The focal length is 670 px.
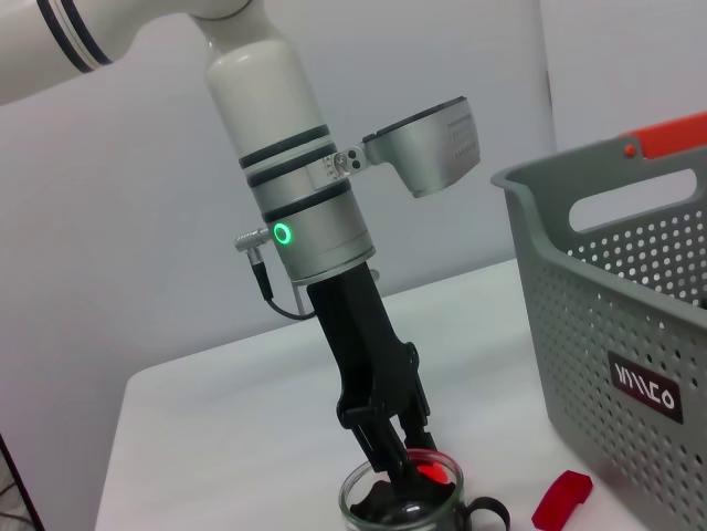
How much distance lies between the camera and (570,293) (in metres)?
0.395

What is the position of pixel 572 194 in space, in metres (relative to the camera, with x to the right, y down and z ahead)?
(0.160, -0.055, 0.506)

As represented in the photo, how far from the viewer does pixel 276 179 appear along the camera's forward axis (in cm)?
39.6

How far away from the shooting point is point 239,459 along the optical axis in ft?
1.911

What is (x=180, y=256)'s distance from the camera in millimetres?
847

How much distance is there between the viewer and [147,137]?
31.47 inches

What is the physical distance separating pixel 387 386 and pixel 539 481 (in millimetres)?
132

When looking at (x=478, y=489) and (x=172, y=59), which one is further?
(x=172, y=59)

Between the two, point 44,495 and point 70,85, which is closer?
point 70,85

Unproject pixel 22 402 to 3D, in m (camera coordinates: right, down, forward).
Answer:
(-0.430, 0.171, 0.860)

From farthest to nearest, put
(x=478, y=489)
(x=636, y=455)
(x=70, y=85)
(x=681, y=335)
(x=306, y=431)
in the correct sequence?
(x=70, y=85), (x=306, y=431), (x=478, y=489), (x=636, y=455), (x=681, y=335)

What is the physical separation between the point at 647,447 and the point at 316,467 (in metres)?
0.270

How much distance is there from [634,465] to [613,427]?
0.023 m

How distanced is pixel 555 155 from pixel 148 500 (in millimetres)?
426

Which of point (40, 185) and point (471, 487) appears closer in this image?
point (471, 487)

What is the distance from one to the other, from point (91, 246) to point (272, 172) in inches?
20.09

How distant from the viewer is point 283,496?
1.701 ft

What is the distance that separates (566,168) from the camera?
1.638 feet

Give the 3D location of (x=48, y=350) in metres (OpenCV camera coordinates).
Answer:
(-0.392, 0.103, 0.847)

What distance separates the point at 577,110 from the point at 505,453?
486 millimetres

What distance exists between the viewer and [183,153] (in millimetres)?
812

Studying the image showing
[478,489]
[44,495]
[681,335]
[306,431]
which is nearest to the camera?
[681,335]

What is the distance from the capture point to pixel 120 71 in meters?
0.773
